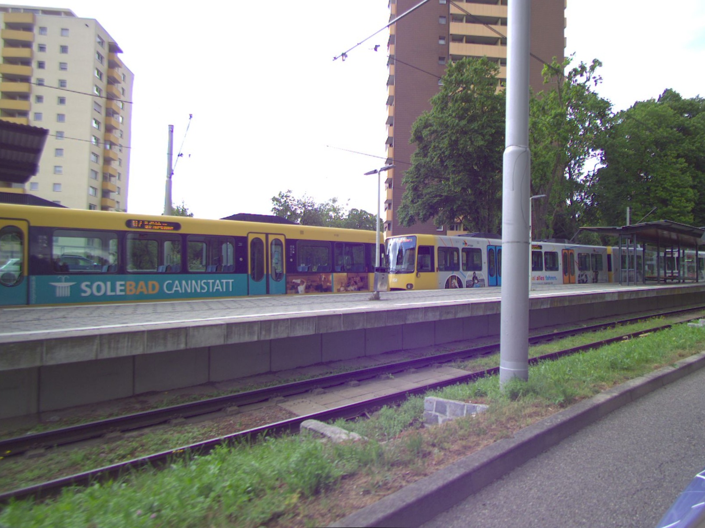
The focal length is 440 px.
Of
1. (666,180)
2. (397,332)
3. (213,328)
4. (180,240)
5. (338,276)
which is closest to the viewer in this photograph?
(213,328)

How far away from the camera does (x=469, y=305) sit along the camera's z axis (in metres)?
11.2

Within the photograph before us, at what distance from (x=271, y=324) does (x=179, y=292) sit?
6632 millimetres

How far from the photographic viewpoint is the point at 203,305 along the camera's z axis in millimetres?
10858

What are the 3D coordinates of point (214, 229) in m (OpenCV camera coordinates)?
(-4.35, -1.07, 13.90)

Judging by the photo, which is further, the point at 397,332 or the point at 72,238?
the point at 72,238

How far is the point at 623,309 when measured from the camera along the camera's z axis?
62.1 feet

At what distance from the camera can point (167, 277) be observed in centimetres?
1296

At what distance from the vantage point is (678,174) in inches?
1763

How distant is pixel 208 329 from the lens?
6959 mm

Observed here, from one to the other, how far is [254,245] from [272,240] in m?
2.42

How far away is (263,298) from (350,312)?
16.1 feet

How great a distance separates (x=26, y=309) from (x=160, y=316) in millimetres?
3869

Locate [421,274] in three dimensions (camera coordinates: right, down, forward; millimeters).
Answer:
(3095, 476, 19725)

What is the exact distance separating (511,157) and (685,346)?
4.83 meters

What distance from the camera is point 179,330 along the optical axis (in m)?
6.71

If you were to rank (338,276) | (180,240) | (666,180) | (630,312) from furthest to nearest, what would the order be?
(666,180), (630,312), (338,276), (180,240)

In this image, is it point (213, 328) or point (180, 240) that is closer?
point (213, 328)

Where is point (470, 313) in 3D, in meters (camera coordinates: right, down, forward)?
(3.04, 1.24, 11.24)

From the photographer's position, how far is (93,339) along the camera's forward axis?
597 centimetres

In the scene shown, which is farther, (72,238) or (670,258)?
(670,258)

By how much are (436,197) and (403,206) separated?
4.25 m

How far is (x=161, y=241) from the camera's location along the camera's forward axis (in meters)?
15.2
